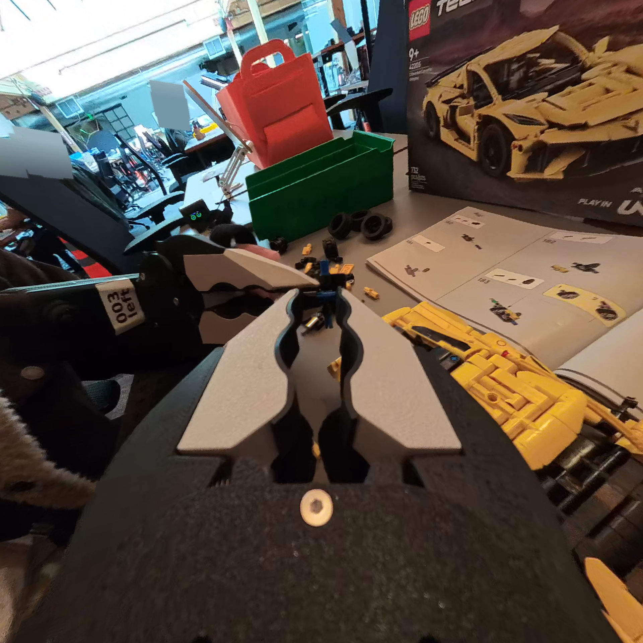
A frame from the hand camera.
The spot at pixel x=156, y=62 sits 4.690 m from the camera.
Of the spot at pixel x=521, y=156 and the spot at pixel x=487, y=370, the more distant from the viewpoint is the spot at pixel x=521, y=156.
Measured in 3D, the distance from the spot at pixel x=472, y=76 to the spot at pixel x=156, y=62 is 6.767 m.
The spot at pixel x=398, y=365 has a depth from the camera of 0.087 m.
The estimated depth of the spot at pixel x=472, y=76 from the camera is 0.353 m.
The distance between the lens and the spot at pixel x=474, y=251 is 0.351 m.
